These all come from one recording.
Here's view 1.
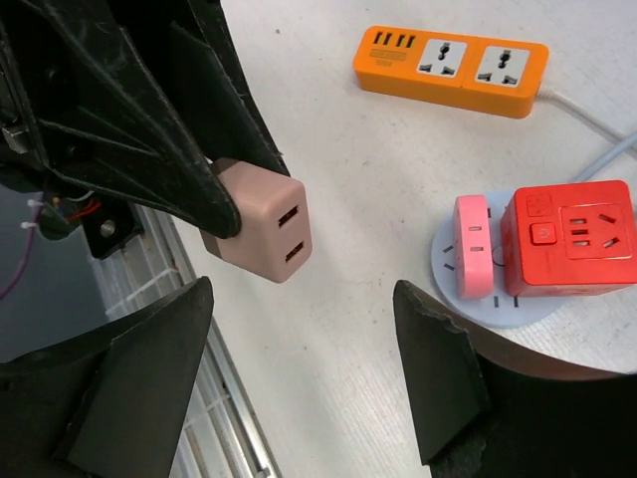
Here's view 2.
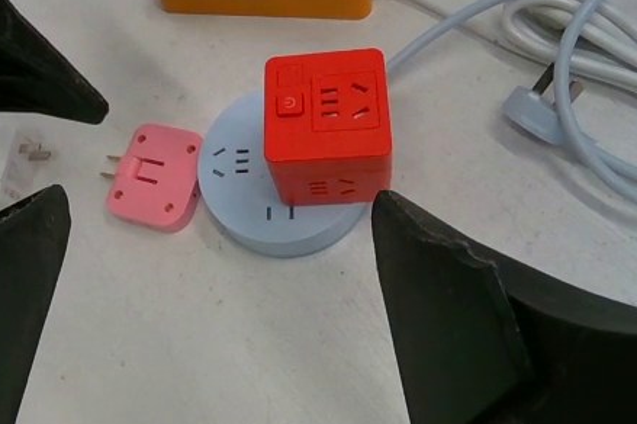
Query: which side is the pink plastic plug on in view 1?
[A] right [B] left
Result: A
